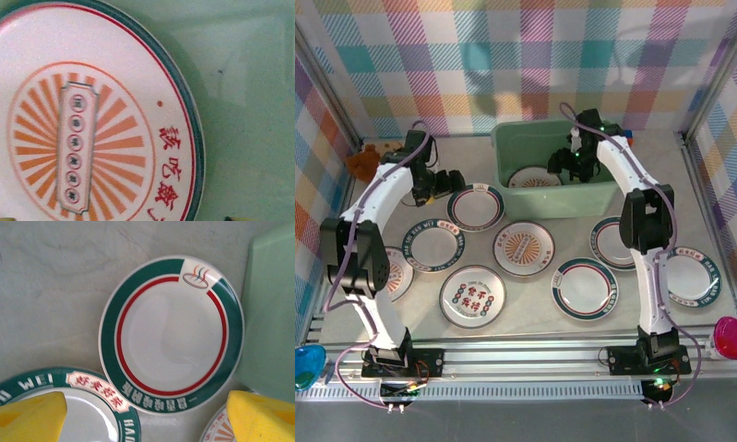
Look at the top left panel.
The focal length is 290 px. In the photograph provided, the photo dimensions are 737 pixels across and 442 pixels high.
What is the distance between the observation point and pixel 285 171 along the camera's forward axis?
0.469 feet

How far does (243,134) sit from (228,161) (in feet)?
0.053

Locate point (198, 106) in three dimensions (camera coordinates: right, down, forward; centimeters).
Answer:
(2.6, -0.2, 15.2)

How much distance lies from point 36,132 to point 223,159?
0.358ft

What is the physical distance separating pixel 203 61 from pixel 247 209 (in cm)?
7.9

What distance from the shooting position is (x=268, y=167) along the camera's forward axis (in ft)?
0.477

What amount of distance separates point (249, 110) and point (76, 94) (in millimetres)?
89

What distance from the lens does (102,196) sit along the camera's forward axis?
0.163m

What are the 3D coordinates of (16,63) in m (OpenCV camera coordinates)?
(-0.078, -0.028, 0.167)

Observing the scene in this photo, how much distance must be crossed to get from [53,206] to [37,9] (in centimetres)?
11.9

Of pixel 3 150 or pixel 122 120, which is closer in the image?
pixel 122 120

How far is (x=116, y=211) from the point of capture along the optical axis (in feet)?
0.526

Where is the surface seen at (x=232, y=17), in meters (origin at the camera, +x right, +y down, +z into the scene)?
(0.039, -0.043, 0.140)

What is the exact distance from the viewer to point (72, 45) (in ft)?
0.496

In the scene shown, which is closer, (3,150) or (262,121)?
(262,121)

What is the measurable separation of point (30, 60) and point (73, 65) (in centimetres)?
3.0

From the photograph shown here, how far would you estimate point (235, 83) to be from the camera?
14.4 centimetres

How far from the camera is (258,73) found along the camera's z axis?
0.140 m

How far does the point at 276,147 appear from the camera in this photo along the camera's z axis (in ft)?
0.468

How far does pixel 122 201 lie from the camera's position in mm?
158
